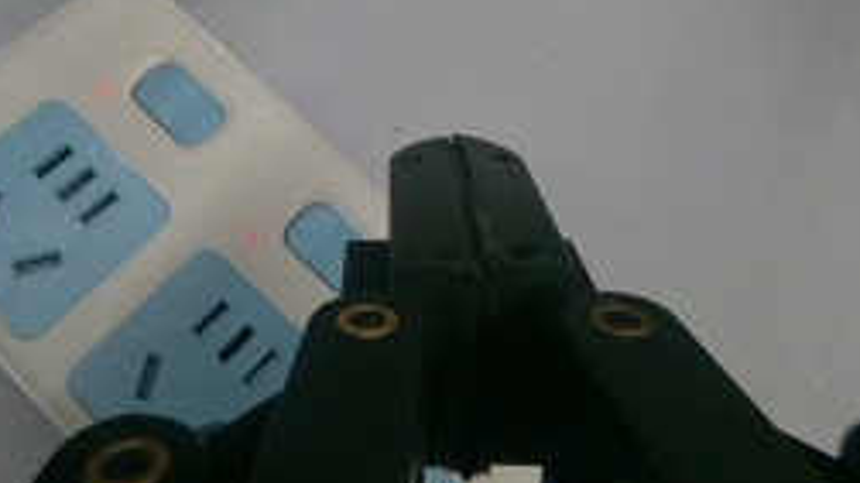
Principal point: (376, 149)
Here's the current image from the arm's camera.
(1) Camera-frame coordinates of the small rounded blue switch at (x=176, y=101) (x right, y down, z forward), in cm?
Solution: (-4.0, -1.0, 14.9)
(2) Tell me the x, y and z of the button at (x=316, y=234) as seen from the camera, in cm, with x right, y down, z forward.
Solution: (-1.2, 1.6, 14.3)
